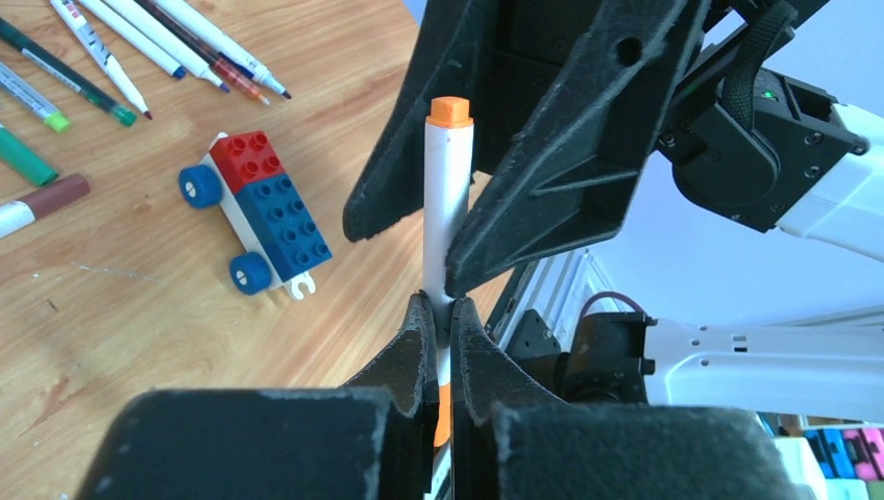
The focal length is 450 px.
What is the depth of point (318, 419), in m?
0.033
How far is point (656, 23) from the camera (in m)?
0.118
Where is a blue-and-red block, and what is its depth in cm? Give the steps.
Location: (244, 155)
Edges: (233, 136), (308, 270)
Size in the image = √((308 − 233)² + (270 − 136)²) = 154 px
Real size ≈ 9.5 cm
Distance from the camera = focal length × real size ÷ size in the image = 450 × 9.5 ÷ 154 = 27.8 cm
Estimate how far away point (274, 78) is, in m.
0.357
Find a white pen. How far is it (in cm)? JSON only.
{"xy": [118, 73], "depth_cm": 27.7}
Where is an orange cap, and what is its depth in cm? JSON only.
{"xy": [449, 108], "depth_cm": 11.6}
